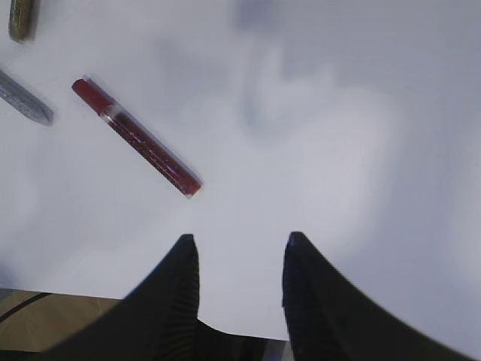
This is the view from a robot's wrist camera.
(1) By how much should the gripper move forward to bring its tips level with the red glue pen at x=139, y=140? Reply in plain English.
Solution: To be level with the red glue pen at x=139, y=140, the gripper must still advance 177 mm.
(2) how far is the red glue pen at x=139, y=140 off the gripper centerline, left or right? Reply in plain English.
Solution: The lateral shift required before the jaws line up with the red glue pen at x=139, y=140 is 75 mm to the left.
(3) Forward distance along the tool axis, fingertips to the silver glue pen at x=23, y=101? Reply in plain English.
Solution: Along the gripper's pointing direction, the silver glue pen at x=23, y=101 lies ahead of the fingertips by 220 mm.
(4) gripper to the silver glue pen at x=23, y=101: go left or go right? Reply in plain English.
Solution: Relative to the gripper, the silver glue pen at x=23, y=101 is on the left.
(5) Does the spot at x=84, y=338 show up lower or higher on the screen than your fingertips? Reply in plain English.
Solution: In the camera image, the spot at x=84, y=338 appears lower than the fingertips.
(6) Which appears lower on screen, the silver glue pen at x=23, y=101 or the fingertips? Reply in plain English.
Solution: The fingertips are lower in the photo.
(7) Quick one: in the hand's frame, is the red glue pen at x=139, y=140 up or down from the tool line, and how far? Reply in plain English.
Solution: In the end effector's frame, the vertical correction needed to align with the red glue pen at x=139, y=140 is 29 mm down.
